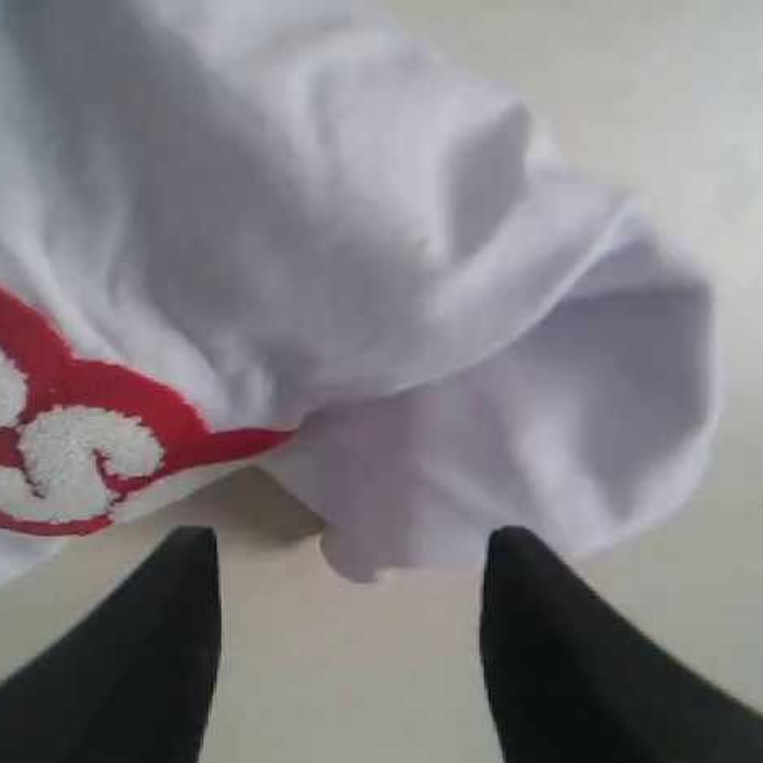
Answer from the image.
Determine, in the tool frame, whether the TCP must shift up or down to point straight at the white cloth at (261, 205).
Up.

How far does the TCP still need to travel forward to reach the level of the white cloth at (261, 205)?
Around 6.6 centimeters.

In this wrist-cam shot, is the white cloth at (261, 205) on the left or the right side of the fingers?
Left.

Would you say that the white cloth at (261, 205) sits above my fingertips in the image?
Yes.

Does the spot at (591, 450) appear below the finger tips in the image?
No.

